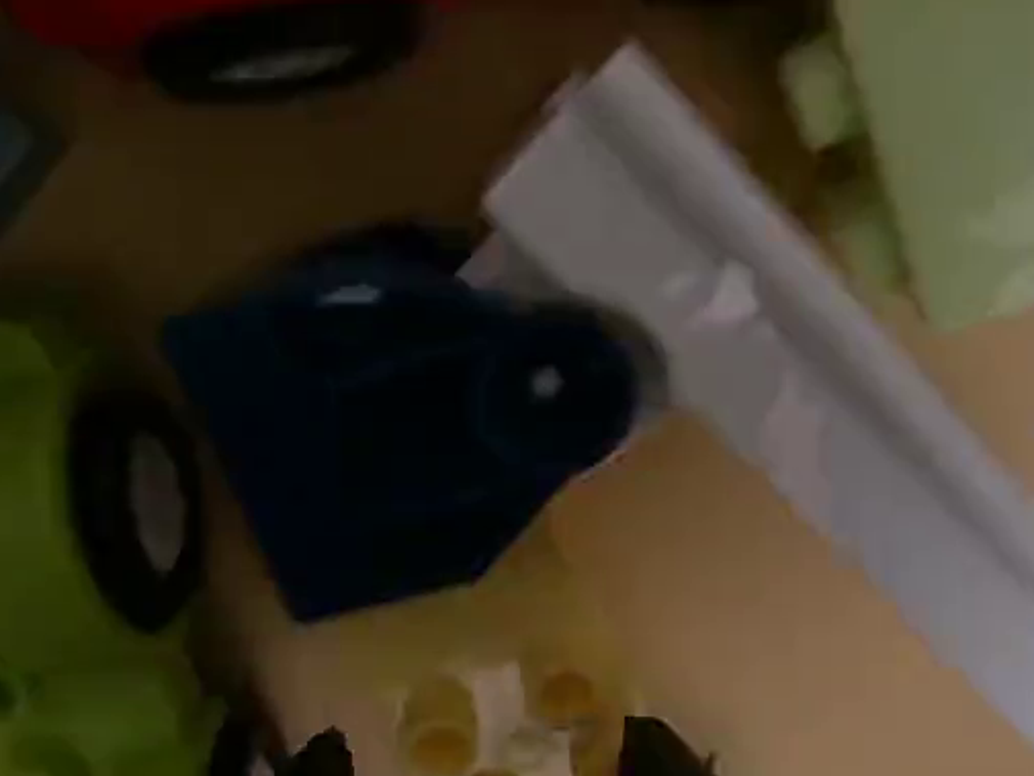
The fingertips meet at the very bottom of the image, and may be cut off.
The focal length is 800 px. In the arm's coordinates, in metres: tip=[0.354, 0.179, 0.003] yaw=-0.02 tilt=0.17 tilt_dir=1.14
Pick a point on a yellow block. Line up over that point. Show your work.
Yellow block: at (533, 754)
Where the gripper would land: (489, 742)
Offset right in the picture ≈ 0.005 m
Offset up in the picture ≈ -0.002 m
Picture right, in the arm's axes = (cos(yaw), sin(yaw)) = (cos(-0.02), sin(-0.02)) = (1.000, -0.020)
Picture up, in the arm's axes = (-sin(yaw), cos(yaw)) = (0.020, 1.000)
Move = offset right × picture right + offset up × picture up = 0.005 × (1.000, -0.020) + (-0.002) × (0.020, 1.000) = (0.005, -0.002) m
Goal = tip + move = (0.354, 0.179) + (0.005, -0.002) = (0.359, 0.177) m
Distance to move = √(0.005² + (-0.002)²) = 0.005 m
Lined up before moving (within 0.02 m)? 0.005 < 0.02, so yes
